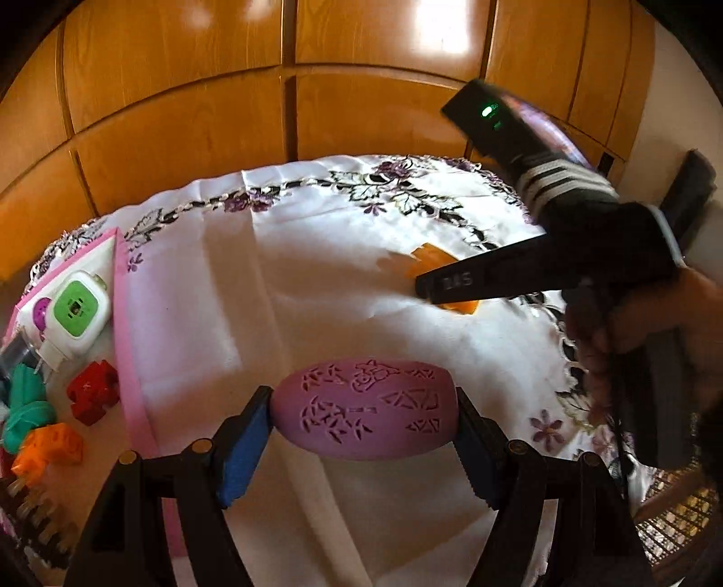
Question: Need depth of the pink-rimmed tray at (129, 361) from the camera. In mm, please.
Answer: The pink-rimmed tray at (129, 361) sits about 143 millimetres away.

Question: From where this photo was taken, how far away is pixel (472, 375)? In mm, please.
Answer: Maybe 166 millimetres.

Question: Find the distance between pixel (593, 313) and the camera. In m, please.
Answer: It's 0.077 metres away.

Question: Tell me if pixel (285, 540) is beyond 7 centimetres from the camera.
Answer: Yes

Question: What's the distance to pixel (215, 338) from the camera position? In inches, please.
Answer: Approximately 6.6 inches.

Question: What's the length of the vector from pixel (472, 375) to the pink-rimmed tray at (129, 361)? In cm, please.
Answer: It's about 23.5 centimetres.

